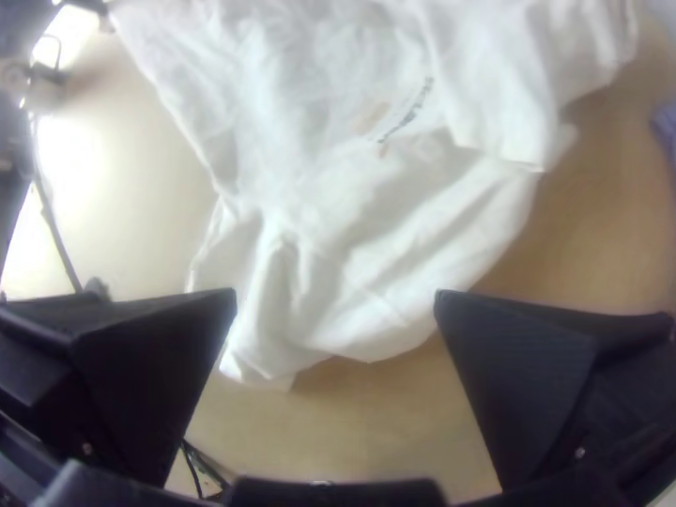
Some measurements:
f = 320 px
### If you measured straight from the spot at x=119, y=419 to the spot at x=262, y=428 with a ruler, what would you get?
250 mm

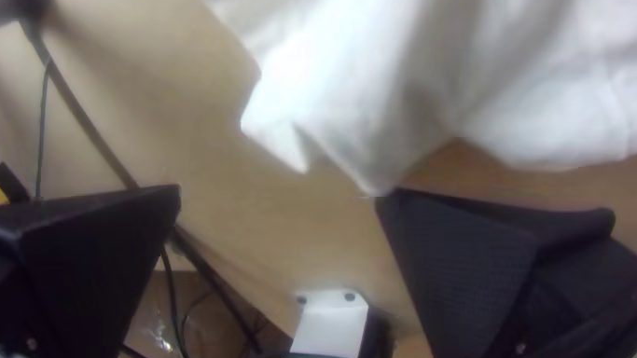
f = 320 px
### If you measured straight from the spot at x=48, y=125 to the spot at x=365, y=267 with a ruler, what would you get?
278 mm

